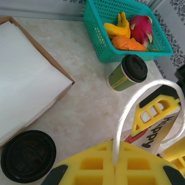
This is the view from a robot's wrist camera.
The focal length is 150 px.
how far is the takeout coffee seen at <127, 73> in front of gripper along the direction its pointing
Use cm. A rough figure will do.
32
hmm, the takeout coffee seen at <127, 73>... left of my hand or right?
right
